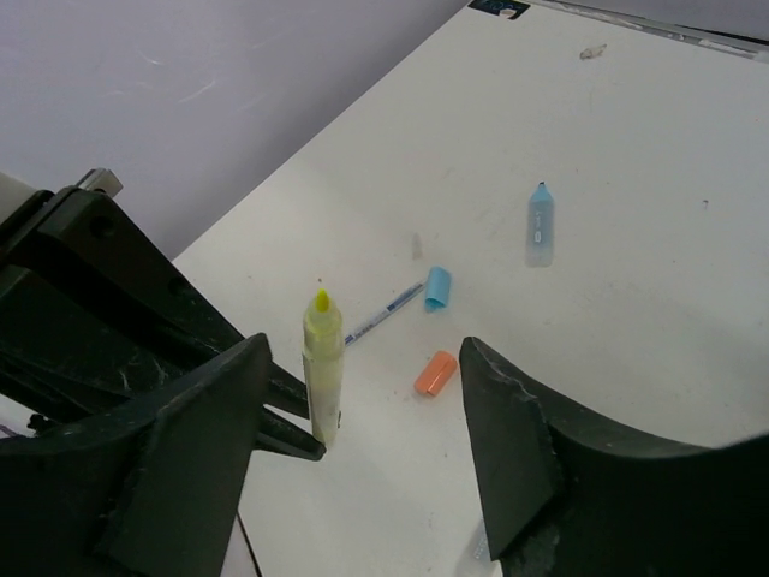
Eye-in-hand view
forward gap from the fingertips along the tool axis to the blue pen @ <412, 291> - 24 centimetres
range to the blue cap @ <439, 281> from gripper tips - 34 centimetres
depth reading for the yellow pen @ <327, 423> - 18 centimetres
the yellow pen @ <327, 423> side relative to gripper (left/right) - Left
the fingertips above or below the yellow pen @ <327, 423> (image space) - Above
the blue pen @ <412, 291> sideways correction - Right: 3 centimetres
